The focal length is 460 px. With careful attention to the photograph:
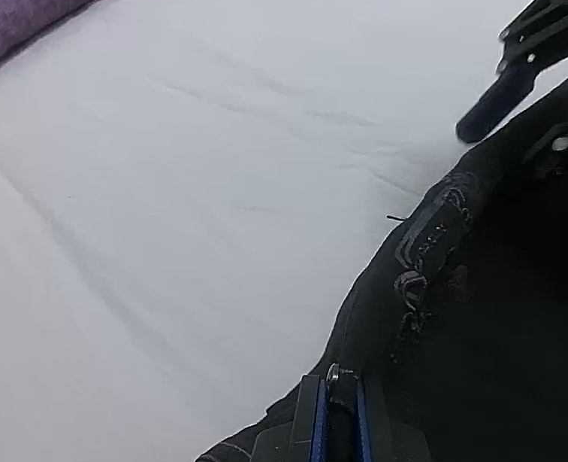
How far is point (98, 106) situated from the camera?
1.491 ft

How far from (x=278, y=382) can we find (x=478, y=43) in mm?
450

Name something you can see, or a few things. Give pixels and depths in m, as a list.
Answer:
- bed [173, 146]: 0.394 m

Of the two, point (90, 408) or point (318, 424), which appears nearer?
point (318, 424)

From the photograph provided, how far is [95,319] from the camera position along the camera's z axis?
289 millimetres

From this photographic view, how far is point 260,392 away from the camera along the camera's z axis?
24.8 centimetres

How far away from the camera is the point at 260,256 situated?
1.013 feet

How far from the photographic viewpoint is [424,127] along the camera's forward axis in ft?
1.259

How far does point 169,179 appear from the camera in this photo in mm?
367

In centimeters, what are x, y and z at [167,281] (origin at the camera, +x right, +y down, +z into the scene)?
(-7.8, 3.2, 30.4)

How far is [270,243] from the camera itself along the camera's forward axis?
1.035 feet

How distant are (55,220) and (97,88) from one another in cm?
19.8

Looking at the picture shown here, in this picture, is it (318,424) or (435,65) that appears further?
(435,65)

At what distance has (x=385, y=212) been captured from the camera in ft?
1.065

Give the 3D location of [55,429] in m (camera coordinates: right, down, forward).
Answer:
(-0.143, 0.115, 0.241)

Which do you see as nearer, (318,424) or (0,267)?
(318,424)

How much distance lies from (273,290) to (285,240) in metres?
0.040

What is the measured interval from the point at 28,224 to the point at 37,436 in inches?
7.30
